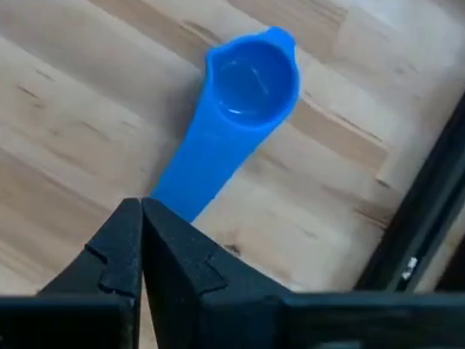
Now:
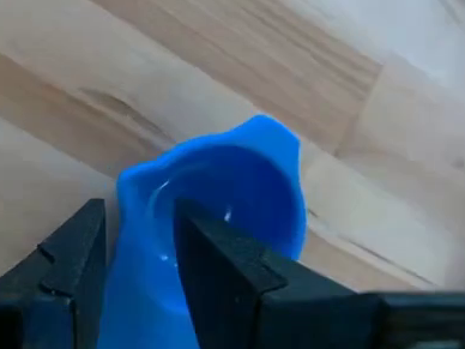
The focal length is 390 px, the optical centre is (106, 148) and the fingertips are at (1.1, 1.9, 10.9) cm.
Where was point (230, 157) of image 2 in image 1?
[258, 52]
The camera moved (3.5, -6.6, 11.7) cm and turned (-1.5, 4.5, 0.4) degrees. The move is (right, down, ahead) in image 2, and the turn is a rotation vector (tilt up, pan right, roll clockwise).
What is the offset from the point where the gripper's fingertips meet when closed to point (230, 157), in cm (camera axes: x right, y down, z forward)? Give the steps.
Match in image 1: (258, 52)
Lens distortion: small
Corrected for the turn = (258, 52) rotated by (1.5, -4.5, -0.4) degrees = (224, 43)
Disparity in y = 43 - 157 = -114 px
Pixels from centre = 43 - 148 = -105 px
Depth = (focal length · move down - pixels from centre · move ahead) / disparity = (390 · (-6.6) - (-105) · 11.7) / (-114) = (-2574 - (-1228.5)) / (-114) = -1345.5 / (-114) = 11.8 cm
Right of the camera = (x - centre x) · depth / focal length = (230 - 106) · 11.8 / 390 = 3.8 cm
Down from the camera = (y - centre y) · depth / focal length = (157 - 148) · 11.8 / 390 = 0.3 cm
Offset = (right, down, depth) - fingertips = (3.8, 0.3, 11.8) - (1.1, 1.9, 10.9) = (2.7, -1.6, 0.9) cm
Is that point where the fingertips would close? maybe
